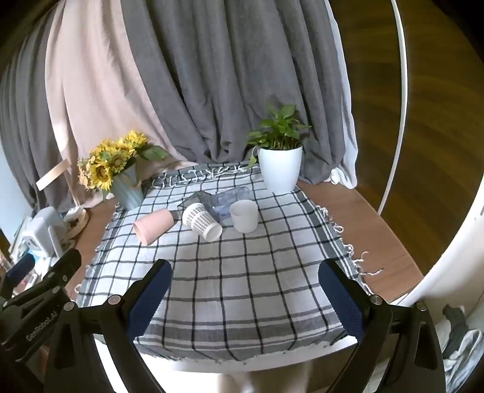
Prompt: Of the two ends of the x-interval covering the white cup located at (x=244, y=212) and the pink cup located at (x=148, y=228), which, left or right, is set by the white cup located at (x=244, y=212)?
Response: right

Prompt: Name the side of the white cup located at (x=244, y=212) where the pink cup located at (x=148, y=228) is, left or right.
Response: left

